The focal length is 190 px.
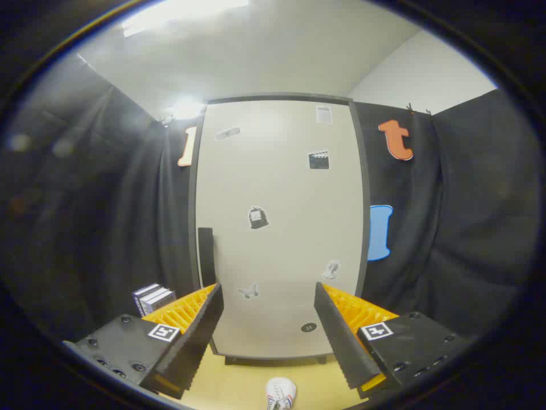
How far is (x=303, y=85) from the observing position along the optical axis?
1634 mm

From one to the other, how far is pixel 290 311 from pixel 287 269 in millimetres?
119

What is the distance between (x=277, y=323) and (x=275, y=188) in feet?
1.124

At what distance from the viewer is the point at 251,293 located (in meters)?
0.346

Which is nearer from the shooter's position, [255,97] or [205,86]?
[255,97]

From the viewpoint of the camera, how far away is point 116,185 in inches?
26.05

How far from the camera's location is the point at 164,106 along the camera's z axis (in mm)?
1774

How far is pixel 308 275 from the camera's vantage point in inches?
13.52

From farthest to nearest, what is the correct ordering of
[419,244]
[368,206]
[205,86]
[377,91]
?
[205,86], [377,91], [419,244], [368,206]

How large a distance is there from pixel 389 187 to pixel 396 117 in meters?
0.444

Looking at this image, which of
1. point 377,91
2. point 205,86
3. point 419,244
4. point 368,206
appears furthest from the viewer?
point 205,86

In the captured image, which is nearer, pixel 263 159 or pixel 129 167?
pixel 263 159

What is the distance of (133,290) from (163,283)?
10.09 inches

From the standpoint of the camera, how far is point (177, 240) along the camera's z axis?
3.027 feet

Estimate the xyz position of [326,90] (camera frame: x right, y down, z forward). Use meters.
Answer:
(0.598, -1.499, 1.682)

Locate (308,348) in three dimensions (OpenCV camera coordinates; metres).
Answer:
(0.093, 0.427, 0.339)

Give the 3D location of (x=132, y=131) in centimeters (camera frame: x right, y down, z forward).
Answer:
(-73.4, -45.0, 69.3)

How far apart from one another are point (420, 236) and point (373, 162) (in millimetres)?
466

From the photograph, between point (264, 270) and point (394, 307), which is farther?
point (394, 307)

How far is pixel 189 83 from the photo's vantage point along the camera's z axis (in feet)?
4.830

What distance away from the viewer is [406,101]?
2.558 feet

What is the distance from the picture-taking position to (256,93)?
1.209 ft

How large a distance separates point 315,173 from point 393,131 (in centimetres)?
70.8
